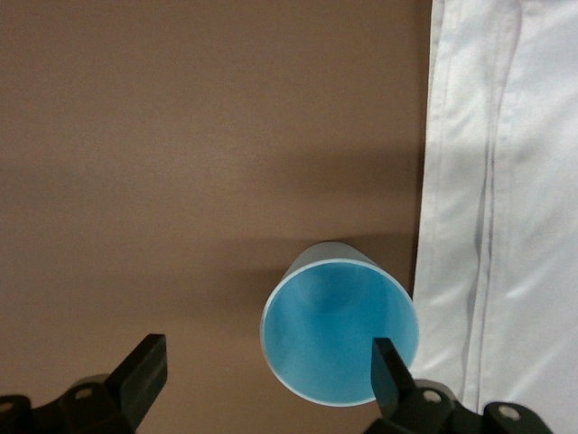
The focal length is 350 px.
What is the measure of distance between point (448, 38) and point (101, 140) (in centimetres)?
23.9

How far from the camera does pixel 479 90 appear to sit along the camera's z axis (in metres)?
0.222

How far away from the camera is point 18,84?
0.785 ft

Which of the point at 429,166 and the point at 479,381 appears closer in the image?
the point at 429,166

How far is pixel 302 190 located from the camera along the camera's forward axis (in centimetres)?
24.0

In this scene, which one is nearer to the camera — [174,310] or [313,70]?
[313,70]

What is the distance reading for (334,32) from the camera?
0.224 metres

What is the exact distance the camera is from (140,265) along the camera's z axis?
0.255 metres

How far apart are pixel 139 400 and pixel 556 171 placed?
0.880ft

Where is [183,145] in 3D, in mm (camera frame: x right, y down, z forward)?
(-74, -52, 240)

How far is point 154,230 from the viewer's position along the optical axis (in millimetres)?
250

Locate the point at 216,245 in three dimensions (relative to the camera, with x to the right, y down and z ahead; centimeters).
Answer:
(-5.4, 1.7, 25.0)

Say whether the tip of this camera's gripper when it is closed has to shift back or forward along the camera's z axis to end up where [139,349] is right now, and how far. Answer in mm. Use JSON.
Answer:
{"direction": "back", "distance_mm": 31}

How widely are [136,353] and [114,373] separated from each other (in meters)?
0.014

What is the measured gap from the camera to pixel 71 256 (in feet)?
0.841

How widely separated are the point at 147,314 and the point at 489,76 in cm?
28.6

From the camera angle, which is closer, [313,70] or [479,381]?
[313,70]

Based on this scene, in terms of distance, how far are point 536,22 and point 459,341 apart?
21.3 centimetres

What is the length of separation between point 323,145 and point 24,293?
24.9 centimetres

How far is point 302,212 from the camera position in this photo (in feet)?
0.796

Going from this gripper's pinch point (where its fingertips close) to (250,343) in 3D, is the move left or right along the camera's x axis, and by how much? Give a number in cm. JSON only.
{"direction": "left", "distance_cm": 2.0}

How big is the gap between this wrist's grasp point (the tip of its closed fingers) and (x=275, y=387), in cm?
12.0

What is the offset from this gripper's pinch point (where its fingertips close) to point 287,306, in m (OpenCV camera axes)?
(0.008, -0.005, 0.071)

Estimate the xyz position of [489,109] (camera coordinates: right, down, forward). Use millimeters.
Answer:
(127, -71, 223)

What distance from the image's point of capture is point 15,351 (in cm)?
27.1
